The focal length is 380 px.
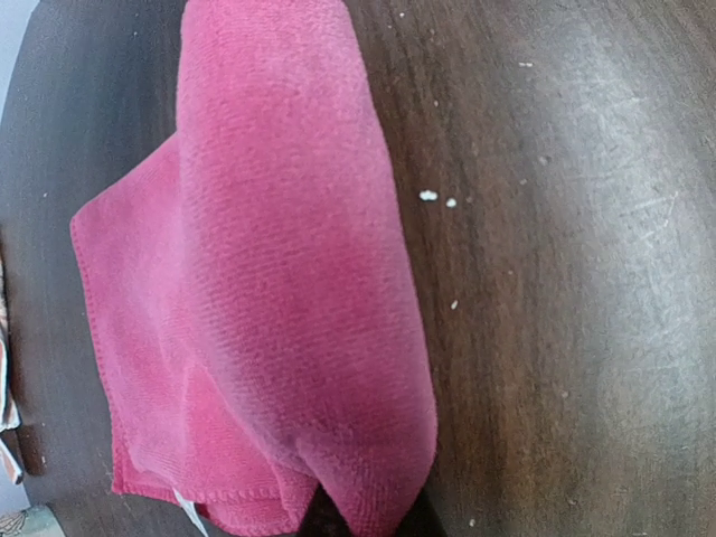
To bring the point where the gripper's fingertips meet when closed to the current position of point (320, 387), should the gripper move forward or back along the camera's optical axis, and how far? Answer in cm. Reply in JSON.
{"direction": "back", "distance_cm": 2.6}

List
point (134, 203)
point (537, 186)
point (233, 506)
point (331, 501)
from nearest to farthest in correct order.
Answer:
point (331, 501)
point (537, 186)
point (233, 506)
point (134, 203)

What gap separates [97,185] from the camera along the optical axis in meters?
0.183

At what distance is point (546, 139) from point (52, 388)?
348 millimetres

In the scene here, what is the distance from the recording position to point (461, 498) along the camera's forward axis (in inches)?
3.94

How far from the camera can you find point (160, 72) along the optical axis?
16.2cm

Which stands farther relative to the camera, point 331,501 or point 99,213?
point 99,213

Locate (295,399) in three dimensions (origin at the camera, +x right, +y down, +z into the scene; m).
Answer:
(-0.013, 0.022, 0.067)

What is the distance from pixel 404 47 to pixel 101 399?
0.239 metres

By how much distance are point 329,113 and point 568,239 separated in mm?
68

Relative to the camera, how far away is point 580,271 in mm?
89

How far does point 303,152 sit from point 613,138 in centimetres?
8.4

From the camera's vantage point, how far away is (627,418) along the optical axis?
0.083 m

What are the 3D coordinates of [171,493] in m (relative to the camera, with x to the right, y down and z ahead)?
(-0.087, 0.095, 0.134)

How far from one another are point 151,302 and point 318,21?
0.396ft

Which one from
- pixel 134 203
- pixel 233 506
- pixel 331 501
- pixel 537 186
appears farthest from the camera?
pixel 134 203

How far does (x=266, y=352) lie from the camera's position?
0.220ft

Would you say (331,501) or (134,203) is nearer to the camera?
(331,501)

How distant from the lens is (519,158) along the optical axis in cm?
9.6

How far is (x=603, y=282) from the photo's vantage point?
0.285ft

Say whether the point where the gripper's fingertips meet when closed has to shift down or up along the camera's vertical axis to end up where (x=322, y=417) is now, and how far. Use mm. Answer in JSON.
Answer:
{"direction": "up", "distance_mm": 27}

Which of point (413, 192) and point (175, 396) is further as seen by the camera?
point (175, 396)

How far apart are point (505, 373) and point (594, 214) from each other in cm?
5.0

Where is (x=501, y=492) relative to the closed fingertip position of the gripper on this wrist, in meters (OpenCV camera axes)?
(0.039, 0.011, 0.002)

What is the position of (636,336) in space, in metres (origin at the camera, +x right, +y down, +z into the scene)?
(0.072, 0.015, 0.083)

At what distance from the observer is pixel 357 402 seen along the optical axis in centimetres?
6.8

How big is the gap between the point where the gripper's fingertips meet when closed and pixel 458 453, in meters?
0.027
